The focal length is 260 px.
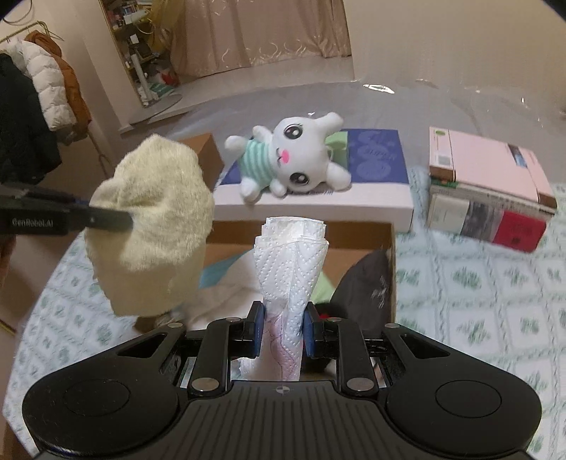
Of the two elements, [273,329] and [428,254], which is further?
[428,254]

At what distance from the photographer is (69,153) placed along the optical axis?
1.094m

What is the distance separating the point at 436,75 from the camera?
2.723 ft

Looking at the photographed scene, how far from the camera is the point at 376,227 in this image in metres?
0.353

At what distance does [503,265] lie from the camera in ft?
1.017

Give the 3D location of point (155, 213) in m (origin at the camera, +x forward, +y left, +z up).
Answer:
(0.210, 0.110, 0.027)

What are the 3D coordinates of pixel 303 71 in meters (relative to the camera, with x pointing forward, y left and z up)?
(1.231, -0.115, 0.958)

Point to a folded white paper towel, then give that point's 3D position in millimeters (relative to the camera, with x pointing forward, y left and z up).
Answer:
[291, 262], at (130, -4, -8)

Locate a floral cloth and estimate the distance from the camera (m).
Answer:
(477, 282), 0.309 m

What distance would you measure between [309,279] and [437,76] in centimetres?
122.5

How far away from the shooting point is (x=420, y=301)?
0.318m

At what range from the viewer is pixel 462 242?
1.186 ft

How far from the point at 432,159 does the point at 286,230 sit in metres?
0.342

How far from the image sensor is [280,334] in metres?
0.128

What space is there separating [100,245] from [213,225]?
243 mm

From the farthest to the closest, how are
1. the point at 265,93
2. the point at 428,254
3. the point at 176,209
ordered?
the point at 265,93 → the point at 428,254 → the point at 176,209

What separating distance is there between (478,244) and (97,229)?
0.512 m

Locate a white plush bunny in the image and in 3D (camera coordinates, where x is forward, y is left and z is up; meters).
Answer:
(293, 157), at (0.377, -0.016, 0.129)

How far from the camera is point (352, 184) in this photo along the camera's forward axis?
420 mm

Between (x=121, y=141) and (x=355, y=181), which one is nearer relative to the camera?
(x=355, y=181)

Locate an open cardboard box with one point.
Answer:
[387, 240]
